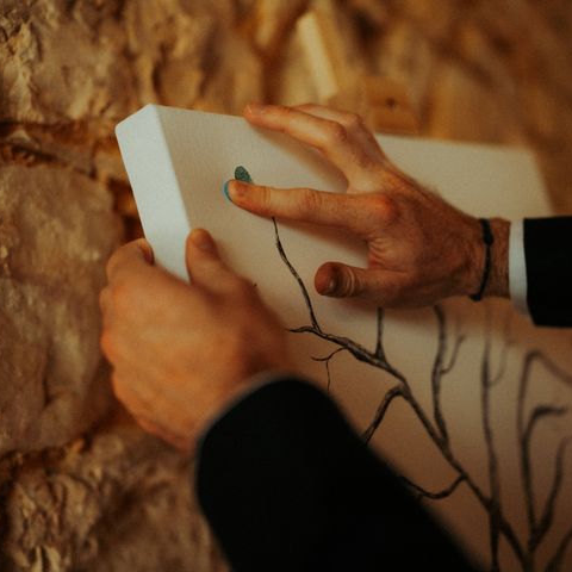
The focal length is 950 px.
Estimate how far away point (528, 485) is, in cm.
72.3
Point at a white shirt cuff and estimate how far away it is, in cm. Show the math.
Position in the image: (517, 267)
Edge pixels: (515, 221), (520, 312)
Span in pixels = √((520 - 515)² + (312 - 221)²) = 91 px
True span ≈ 6.8 cm
Distance from the camera = focal length × true span / span in pixels = 950 × 6.8 / 91 = 71.0 cm
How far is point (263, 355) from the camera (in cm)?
51.0
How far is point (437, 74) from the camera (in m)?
0.93
